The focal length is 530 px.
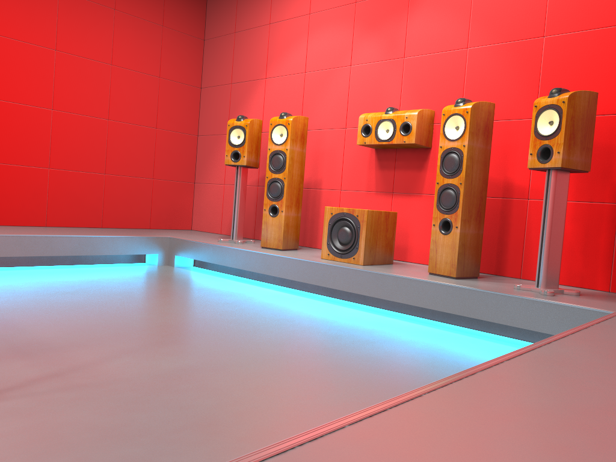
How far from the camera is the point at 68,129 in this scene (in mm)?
4653

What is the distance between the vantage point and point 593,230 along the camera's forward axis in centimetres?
307

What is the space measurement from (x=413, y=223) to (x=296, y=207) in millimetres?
904

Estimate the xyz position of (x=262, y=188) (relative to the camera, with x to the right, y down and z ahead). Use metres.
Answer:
(-0.42, -0.39, 4.95)

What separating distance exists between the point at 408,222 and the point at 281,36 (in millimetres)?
2164

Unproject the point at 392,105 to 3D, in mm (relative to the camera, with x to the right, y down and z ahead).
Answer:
(635, -943, 4010)

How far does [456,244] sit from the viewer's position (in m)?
3.05

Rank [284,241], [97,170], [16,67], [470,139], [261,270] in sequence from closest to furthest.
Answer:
[470,139], [261,270], [284,241], [16,67], [97,170]

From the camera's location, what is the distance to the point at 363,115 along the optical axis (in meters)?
3.93

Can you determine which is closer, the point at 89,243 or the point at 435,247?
the point at 435,247

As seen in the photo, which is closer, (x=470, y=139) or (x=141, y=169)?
(x=470, y=139)

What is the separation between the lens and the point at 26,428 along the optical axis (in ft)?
4.35

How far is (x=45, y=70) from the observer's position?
4469 millimetres

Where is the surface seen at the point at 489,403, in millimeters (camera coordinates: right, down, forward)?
(354, 335, 1037)

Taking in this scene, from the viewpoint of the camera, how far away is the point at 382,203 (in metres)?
4.05

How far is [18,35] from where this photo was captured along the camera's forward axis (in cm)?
429

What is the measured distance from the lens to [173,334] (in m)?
2.34

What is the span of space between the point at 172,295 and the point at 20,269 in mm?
1316

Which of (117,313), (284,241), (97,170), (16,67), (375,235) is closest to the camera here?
(117,313)

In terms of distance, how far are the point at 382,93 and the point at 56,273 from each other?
271cm

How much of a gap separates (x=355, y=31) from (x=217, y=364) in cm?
318

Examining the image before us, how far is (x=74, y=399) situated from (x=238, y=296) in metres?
1.86
